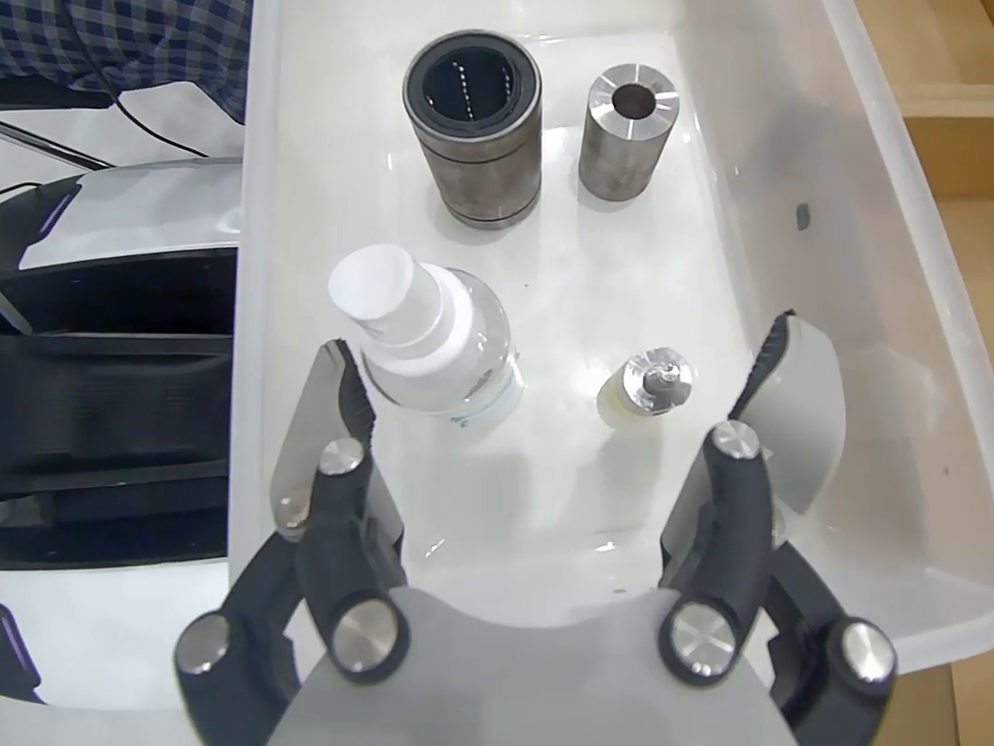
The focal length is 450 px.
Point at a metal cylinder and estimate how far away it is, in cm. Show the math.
Pixel: (471, 88)
Opposite edges: (472, 30), (472, 225)
Size in the image = 225 - 30 = 195 px
True size: about 8.0 cm
Depth = focal length * true size / size in the image = 450 * 8.0 / 195 = 18.5 cm
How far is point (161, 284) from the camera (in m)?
0.499
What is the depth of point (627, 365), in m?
0.168
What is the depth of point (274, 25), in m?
0.140
